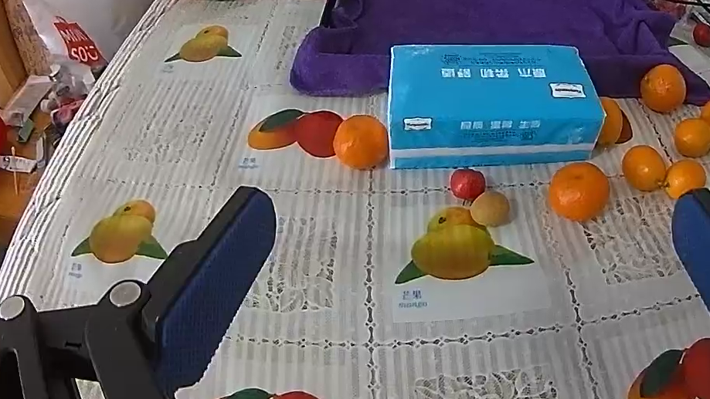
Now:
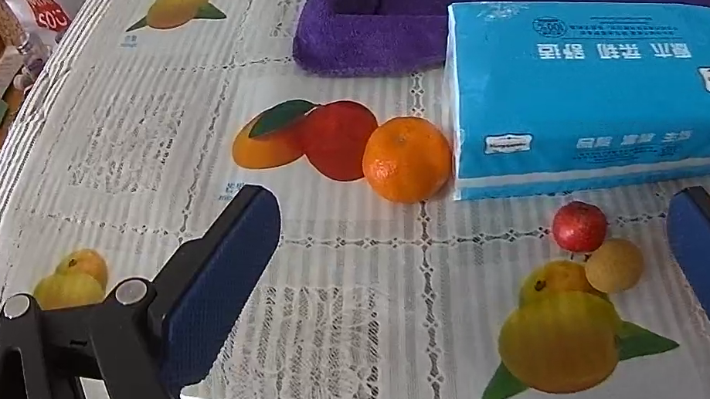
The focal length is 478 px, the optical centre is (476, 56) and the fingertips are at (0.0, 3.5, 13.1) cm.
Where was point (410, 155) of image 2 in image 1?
[362, 136]
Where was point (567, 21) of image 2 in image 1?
[463, 55]
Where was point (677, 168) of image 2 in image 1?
[541, 152]
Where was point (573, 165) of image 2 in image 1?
[462, 143]
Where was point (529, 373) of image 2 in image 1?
[429, 267]
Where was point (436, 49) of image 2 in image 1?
[385, 77]
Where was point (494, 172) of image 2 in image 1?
[412, 145]
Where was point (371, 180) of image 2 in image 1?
[338, 153]
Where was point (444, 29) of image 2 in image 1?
[388, 62]
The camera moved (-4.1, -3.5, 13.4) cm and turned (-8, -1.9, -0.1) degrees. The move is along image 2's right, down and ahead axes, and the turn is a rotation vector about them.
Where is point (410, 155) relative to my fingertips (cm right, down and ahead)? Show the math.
Same point in image 1: (362, 136)
Lens distortion: small
Corrected for the turn = (362, 136) rotated by (8, 1.9, 0.1) degrees = (380, 68)
Shift in y = 68 - 155 = -87 px
Pixels from centre = 68 - 56 = 12 px
Depth = (focal length × move down - pixels from centre × move ahead) / shift = (478 × (-3.5) - 12 × 13.4) / (-87) = (-1673 - 160.8) / (-87) = -1833.8 / (-87) = 21.1 cm
Right of the camera = (x - centre x) × depth / focal length = (410 - 476) × 21.1 / 478 = -2.9 cm
Down from the camera = (y - centre y) × depth / focal length = (155 - 56) × 21.1 / 478 = 4.4 cm
From the fingertips = (right, down, depth) - fingertips = (-2.9, 4.4, 21.1) - (0.0, 3.5, 13.1) = (-2.9, 0.9, 8.0) cm
Between the fingers? no
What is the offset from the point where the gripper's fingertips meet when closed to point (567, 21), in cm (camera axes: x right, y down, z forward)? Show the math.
Same point in image 1: (463, 55)
Lens distortion: small
Corrected for the turn = (463, 55) rotated by (8, 1.9, 0.1) degrees = (479, -12)
Shift in x = 479 - 567 = -88 px
Pixels from centre = 479 - 476 = 3 px
Depth = (focal length × move right - pixels from centre × move ahead) / shift = (478 × (-4.1) - 3 × 13.4) / (-88) = (-1959.8 - 40.2) / (-88) = -2000 / (-88) = 22.7 cm
Right of the camera = (x - centre x) × depth / focal length = (567 - 476) × 22.7 / 478 = 4.3 cm
Down from the camera = (y - centre y) × depth / focal length = (21 - 56) × 22.7 / 478 = -1.7 cm
From the fingertips = (right, down, depth) - fingertips = (4.3, -1.7, 22.7) - (0.0, 3.5, 13.1) = (4.3, -5.2, 9.6) cm
Between the fingers? no
